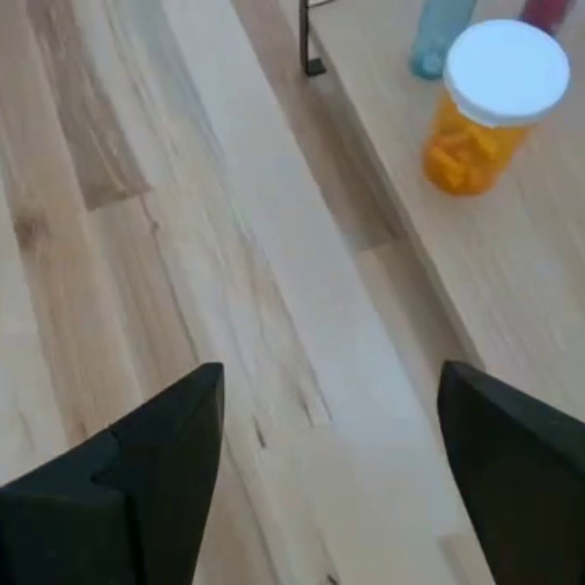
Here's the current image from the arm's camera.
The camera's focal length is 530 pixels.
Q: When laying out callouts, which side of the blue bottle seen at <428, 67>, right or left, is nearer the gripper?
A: Left.
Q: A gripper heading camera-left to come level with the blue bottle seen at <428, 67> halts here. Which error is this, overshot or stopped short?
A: Overshot.
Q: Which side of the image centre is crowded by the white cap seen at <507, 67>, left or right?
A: Right.
